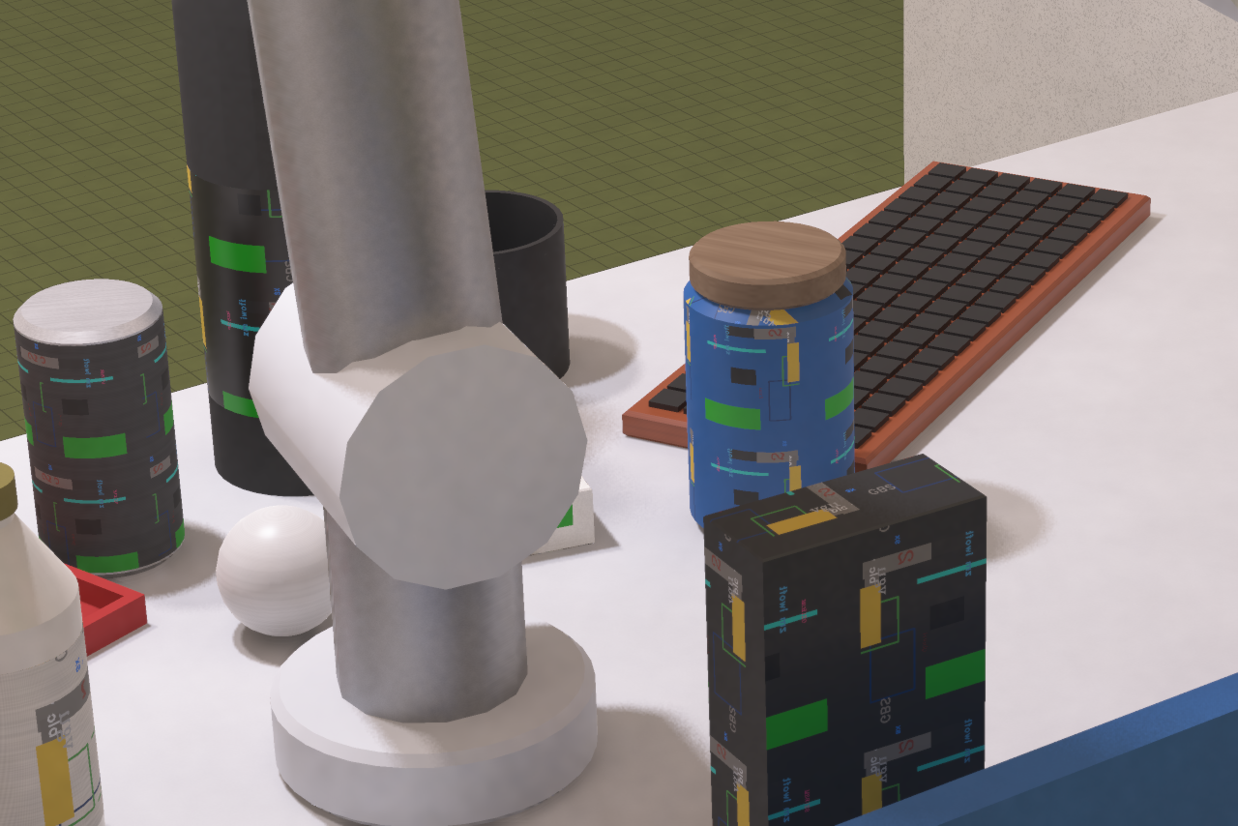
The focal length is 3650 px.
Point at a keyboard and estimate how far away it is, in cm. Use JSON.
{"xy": [943, 293], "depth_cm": 185.7}
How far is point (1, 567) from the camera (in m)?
1.366
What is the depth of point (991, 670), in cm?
154.1
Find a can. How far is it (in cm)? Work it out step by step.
Pixel: (101, 426)
Edge pixels: (84, 280), (114, 578)
Size in pixels = sqrt((114 - 84)^2 + (578 - 280)^2) = 300 px
True size ≈ 13.5 cm
Depth = focal length * true size / size in pixels = 3650 * 13.5 / 300 = 164.2 cm
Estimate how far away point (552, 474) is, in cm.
140.4
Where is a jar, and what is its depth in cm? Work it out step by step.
Pixel: (767, 364)
Edge pixels: (686, 376), (853, 370)
Size in pixels = sqrt((853 - 686)^2 + (376 - 370)^2) = 167 px
True size ≈ 7.4 cm
Depth = focal length * true size / size in pixels = 3650 * 7.4 / 167 = 161.7 cm
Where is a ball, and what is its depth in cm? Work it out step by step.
Pixel: (276, 571)
Edge pixels: (267, 507), (277, 635)
Size in pixels = sqrt((277 - 267)^2 + (635 - 507)^2) = 128 px
True size ≈ 5.5 cm
Depth = focal length * true size / size in pixels = 3650 * 5.5 / 128 = 156.8 cm
